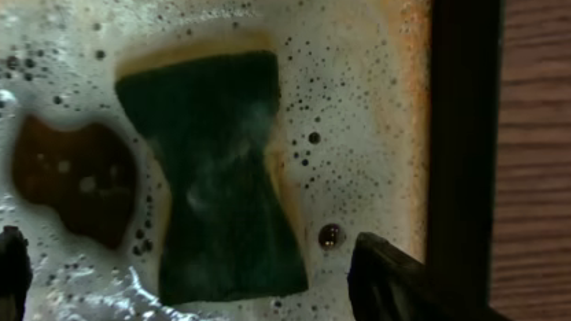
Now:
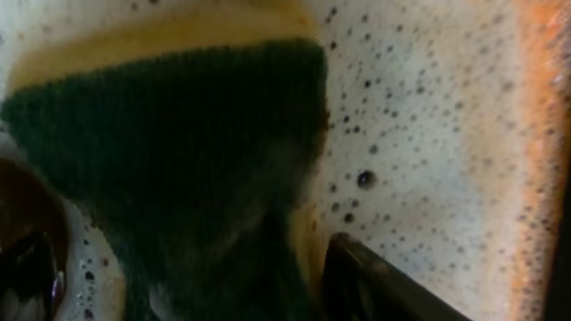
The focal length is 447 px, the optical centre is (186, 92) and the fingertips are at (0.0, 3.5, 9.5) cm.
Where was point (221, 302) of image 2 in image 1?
[226, 195]
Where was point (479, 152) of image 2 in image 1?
[381, 121]
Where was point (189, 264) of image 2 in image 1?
[208, 170]
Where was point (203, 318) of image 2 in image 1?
[216, 204]
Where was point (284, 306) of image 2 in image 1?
[262, 200]
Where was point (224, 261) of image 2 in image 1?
[227, 171]
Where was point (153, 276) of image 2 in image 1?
[189, 179]
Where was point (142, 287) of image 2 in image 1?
[182, 187]
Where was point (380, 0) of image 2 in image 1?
[315, 33]
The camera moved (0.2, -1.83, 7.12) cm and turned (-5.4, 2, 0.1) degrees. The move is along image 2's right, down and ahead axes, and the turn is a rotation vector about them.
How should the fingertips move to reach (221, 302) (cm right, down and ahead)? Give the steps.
Same point in image 1: (226, 195)
Lens distortion: small
Corrected for the turn = (226, 195) rotated by (5.4, -2, -0.1) degrees = (210, 151)
Disparity in y = 151 - 302 = -151 px
Pixels from centre = 151 - 92 = 59 px
Depth = (focal length * move down - pixels from centre * move ahead) / disparity = (447 * (-1.83) - 59 * 7.12) / (-151) = (-818.01 - 420.08) / (-151) = -1238.09 / (-151) = 8.2 cm
Right of the camera = (x - centre x) * depth / focal length = (221 - 186) * 8.2 / 447 = 0.6 cm
Down from the camera = (y - centre y) * depth / focal length = (302 - 92) * 8.2 / 447 = 3.9 cm
Offset = (right, down, depth) - fingertips = (0.6, 3.9, 8.2) - (0.0, 3.5, 9.5) = (0.6, 0.4, -1.3) cm
Is that point where the fingertips would close? yes
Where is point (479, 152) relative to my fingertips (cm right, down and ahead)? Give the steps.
Same point in image 1: (381, 121)
Lens distortion: small
Corrected for the turn = (381, 121) rotated by (5.4, -2, -0.1) degrees = (362, 78)
Disparity in x = 362 - 479 = -117 px
Pixels from centre = 362 - 186 = 176 px
Depth = (focal length * move right - pixels from centre * move ahead) / disparity = (447 * 0.2 - 176 * 7.12) / (-117) = (89.4 - 1253.12) / (-117) = -1163.72 / (-117) = 9.9 cm
Right of the camera = (x - centre x) * depth / focal length = (479 - 186) * 9.9 / 447 = 6.5 cm
Down from the camera = (y - centre y) * depth / focal length = (152 - 92) * 9.9 / 447 = 1.3 cm
Offset = (right, down, depth) - fingertips = (6.5, 1.3, 9.9) - (0.0, 3.5, 9.5) = (6.5, -2.2, 0.4) cm
Is that point where the fingertips would close? no
